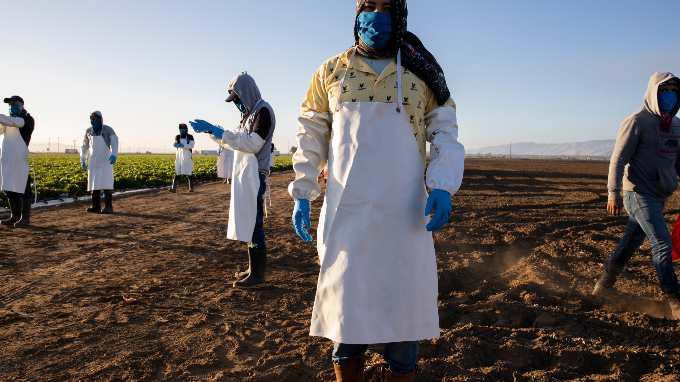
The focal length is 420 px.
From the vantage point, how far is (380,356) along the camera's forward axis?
278cm

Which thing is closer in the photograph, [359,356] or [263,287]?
[359,356]

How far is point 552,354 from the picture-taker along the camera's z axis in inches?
106

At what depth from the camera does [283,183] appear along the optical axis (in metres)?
19.1

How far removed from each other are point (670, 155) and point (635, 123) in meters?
0.37

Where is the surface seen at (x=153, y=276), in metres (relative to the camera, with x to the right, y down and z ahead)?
(-2.03, 0.94, 4.63)

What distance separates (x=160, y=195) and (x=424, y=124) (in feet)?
39.9

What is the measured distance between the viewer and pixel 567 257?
5208 mm

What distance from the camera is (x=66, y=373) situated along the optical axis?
2548 mm

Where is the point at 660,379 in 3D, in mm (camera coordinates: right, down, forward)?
(1887, 1110, 2374)

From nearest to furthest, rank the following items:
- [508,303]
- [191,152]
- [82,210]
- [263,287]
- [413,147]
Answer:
[413,147] < [508,303] < [263,287] < [82,210] < [191,152]

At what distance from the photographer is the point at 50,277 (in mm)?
4514

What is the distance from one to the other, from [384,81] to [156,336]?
248 centimetres

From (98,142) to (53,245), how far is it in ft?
11.3

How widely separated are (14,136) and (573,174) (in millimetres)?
26517

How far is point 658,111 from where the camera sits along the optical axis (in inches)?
133

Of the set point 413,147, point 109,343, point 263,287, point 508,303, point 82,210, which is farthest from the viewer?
point 82,210

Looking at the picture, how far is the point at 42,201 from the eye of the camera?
1037cm

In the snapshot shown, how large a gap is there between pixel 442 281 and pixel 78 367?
125 inches

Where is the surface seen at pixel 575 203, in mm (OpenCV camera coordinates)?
(6109, 325, 10575)

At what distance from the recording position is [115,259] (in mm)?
5309

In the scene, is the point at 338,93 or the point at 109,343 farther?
the point at 109,343

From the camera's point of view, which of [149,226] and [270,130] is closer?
[270,130]
